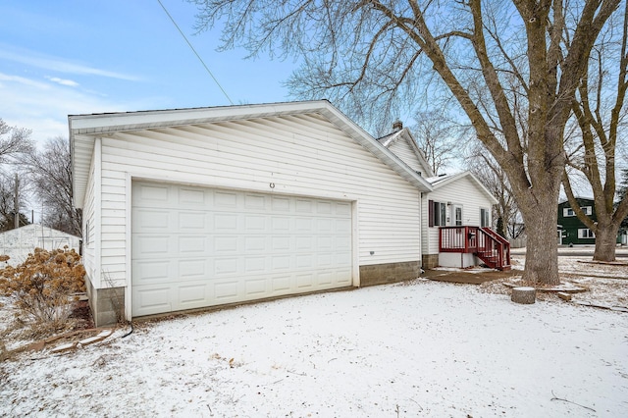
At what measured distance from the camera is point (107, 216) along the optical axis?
4.93 metres

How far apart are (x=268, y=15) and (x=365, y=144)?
13.5 feet

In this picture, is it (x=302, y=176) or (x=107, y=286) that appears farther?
(x=302, y=176)

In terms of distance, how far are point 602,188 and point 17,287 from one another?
19414 mm

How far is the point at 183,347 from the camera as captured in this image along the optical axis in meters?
4.06

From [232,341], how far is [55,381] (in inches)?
72.5

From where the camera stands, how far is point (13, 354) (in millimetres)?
3867

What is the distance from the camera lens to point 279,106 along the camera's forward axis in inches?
261

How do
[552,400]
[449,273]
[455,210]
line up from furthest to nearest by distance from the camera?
[455,210]
[449,273]
[552,400]

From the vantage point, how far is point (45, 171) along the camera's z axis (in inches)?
1126

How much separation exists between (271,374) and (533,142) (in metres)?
7.89

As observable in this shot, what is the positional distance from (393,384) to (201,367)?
6.70 ft

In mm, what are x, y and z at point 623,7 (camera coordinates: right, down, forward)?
(11367, -7404, 11688)

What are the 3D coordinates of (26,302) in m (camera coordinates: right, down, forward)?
(-4.64, 1.51, 5.13)

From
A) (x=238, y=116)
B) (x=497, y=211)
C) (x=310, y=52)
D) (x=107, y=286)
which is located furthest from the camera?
(x=497, y=211)

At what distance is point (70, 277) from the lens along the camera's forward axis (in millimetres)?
5703

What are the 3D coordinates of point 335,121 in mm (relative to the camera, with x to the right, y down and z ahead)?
(521, -2169, 7863)

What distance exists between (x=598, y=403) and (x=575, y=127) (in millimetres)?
12700

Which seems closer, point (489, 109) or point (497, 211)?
point (489, 109)

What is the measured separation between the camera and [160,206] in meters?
5.60

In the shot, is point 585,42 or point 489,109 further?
point 489,109

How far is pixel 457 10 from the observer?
859 centimetres

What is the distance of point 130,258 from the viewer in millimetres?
5145
